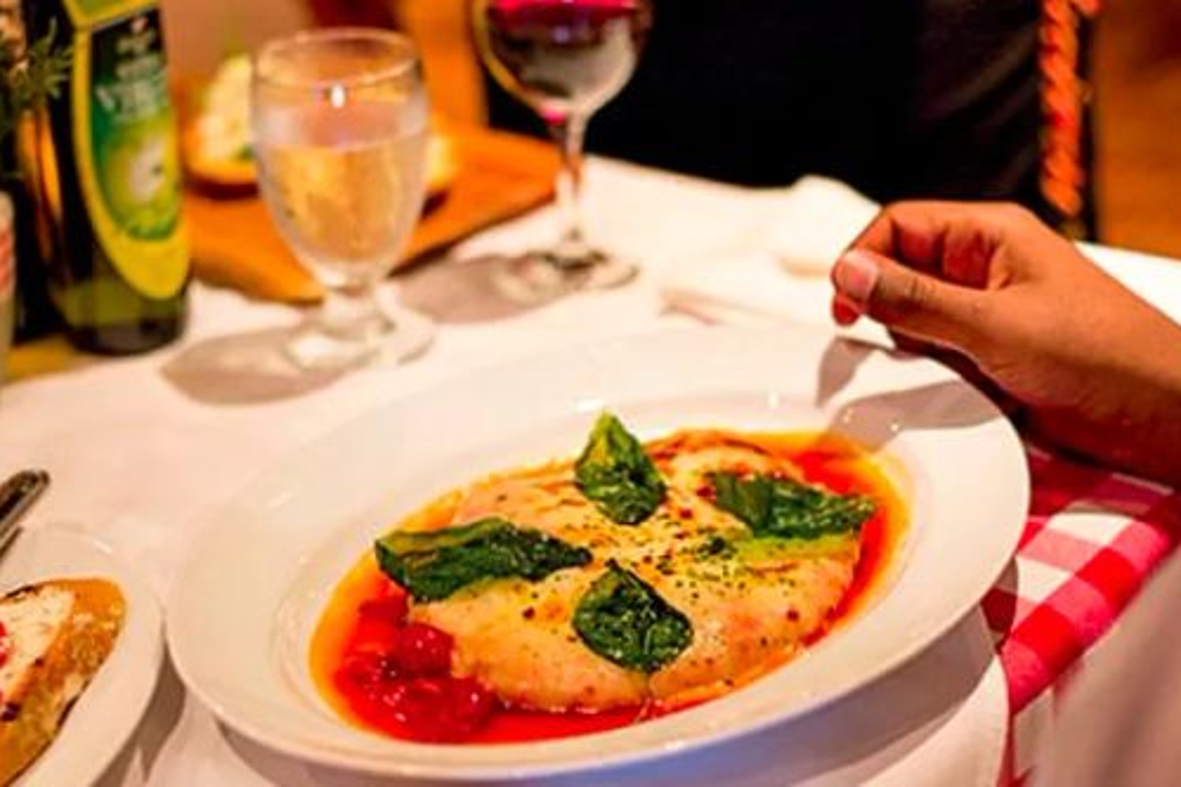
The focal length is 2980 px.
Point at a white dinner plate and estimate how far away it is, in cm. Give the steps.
Pixel: (551, 421)
Edge pixels: (168, 613), (1019, 450)
Size in the image = √((1019 - 168)² + (613 - 450)²) = 866 px
Actual size ≈ 32.1 cm
Depth = focal length · actual size / size in the image = 2980 · 32.1 / 866 = 110.5 cm
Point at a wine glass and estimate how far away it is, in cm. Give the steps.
Pixel: (346, 180)
Edge pixels: (331, 29), (360, 362)
Size in the image = √((360 - 331)² + (362 - 29)²) = 334 px
Actual size ≈ 14.4 cm
Depth = focal length · actual size / size in the image = 2980 · 14.4 / 334 = 128.5 cm
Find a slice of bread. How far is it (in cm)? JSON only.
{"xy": [24, 686], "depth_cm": 98.4}
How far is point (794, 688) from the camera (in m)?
0.96
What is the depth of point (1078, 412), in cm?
113.3
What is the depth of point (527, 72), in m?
1.36
